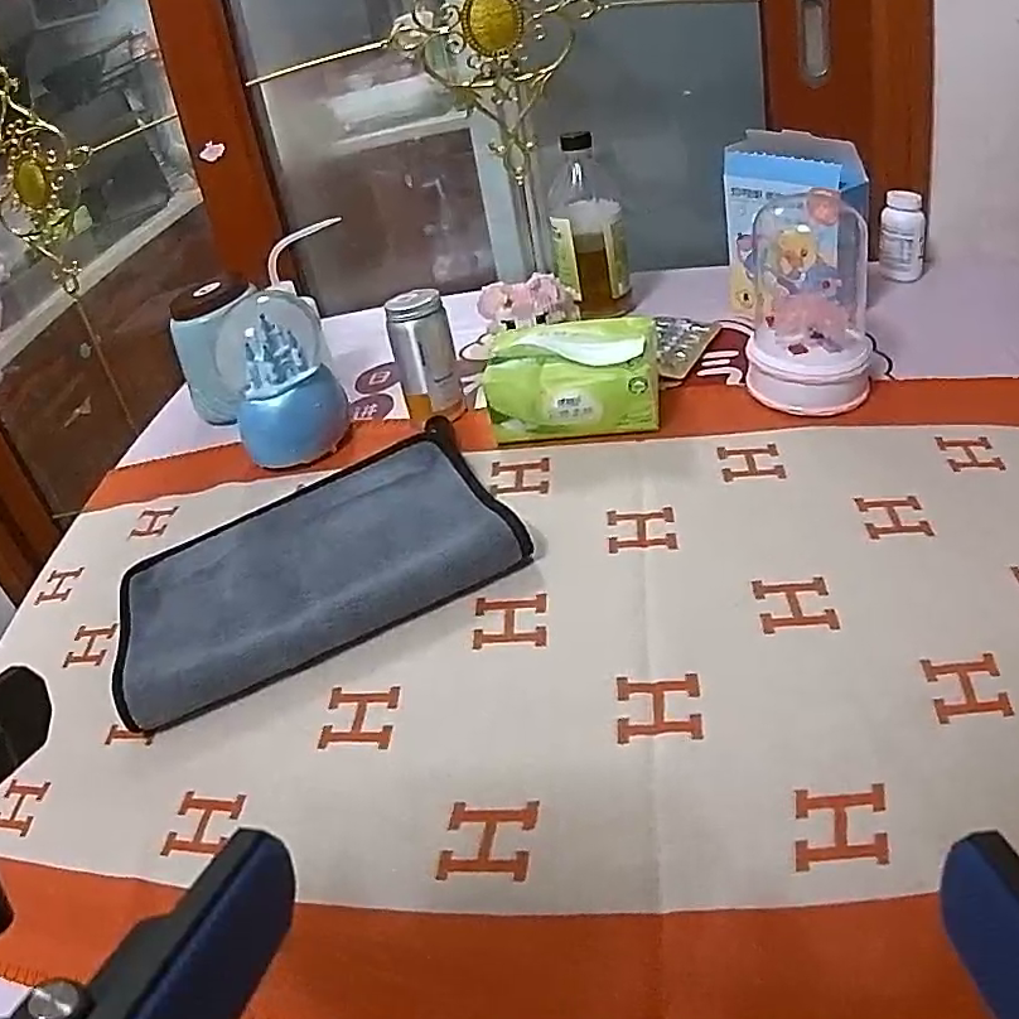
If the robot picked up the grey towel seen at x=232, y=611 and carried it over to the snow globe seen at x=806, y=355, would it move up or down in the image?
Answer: up
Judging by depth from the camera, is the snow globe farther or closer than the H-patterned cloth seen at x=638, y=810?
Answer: farther
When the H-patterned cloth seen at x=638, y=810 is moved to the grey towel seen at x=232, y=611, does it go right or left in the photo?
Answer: left
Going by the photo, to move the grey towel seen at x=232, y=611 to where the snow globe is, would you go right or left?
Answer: right
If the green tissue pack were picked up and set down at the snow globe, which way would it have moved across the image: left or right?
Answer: right
